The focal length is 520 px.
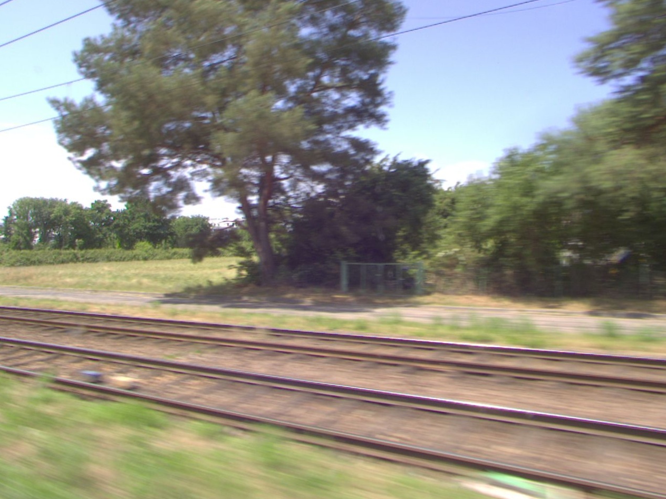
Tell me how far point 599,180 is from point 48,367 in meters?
13.6

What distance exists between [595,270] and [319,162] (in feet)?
32.7

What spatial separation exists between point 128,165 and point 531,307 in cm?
1666

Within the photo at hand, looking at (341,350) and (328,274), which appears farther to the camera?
(328,274)

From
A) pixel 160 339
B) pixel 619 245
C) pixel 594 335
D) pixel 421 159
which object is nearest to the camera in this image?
pixel 594 335

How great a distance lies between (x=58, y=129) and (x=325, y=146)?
32.5ft

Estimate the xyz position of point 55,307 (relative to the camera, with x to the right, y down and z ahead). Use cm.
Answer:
(-950, 192, 1779)

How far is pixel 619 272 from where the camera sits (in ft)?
54.5

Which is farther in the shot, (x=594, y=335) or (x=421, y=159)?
(x=421, y=159)

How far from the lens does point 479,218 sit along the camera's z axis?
17410 mm

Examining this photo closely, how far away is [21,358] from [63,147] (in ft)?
38.6

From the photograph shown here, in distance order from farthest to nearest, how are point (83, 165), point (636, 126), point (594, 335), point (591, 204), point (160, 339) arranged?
point (83, 165), point (591, 204), point (636, 126), point (160, 339), point (594, 335)

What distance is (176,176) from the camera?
888 inches

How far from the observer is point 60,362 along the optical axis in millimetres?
9496

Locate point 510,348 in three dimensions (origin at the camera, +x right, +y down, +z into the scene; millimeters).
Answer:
(3313, 1778, 9649)

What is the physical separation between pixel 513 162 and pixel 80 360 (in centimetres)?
1465

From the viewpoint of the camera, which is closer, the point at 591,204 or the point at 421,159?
the point at 591,204

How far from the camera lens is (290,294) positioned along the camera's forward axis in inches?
858

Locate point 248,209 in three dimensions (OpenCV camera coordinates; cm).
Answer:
(-386, -174, 2352)

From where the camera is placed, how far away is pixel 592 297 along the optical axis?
16.7 metres

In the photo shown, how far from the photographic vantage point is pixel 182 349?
10244mm

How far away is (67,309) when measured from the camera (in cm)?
1735

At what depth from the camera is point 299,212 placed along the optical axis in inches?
828
